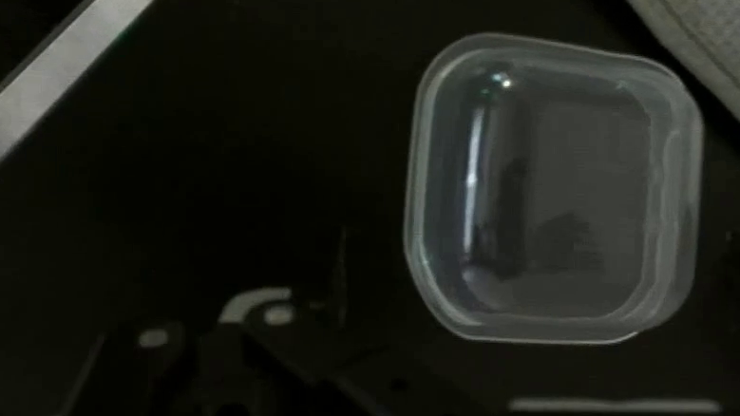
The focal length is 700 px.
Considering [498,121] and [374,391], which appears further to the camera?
[498,121]

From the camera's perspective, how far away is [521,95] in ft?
0.67

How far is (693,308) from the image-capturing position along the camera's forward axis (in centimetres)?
23.2

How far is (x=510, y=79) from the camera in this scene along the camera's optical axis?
20.4 centimetres

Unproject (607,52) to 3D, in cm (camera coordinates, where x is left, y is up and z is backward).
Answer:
(-7.5, 4.9, -21.5)

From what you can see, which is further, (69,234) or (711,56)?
(711,56)

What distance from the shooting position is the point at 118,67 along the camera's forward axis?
0.18 metres

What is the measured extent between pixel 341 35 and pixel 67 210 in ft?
0.29

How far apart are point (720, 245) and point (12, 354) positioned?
0.712 feet

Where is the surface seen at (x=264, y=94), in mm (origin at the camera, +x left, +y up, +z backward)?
(29, 32, -194)

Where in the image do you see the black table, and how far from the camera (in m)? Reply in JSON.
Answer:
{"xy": [193, 113], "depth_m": 0.190}

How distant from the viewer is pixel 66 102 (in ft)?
0.60

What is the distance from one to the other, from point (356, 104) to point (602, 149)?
7.7cm

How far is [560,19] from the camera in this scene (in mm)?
215

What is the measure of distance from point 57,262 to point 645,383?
0.18 metres

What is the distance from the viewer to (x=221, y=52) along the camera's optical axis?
191 millimetres

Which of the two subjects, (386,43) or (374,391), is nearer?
(374,391)

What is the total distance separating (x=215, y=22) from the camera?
0.19m
